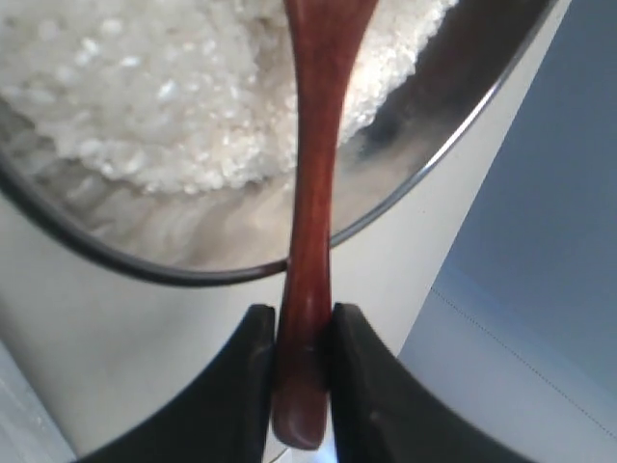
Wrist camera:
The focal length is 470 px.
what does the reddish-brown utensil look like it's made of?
wood, by the look of it
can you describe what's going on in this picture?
a dark gripper at the bottom of the view has hold of a reddish-brown utensil that reaches over a round, shiny-rimmed container of white rice. the container sits on a pale surface, with a plain blue-grey area off to the right.
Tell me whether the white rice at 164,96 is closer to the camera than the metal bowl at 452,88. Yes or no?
Yes
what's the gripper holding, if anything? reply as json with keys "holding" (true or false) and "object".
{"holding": true, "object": "reddish-brown spoon"}
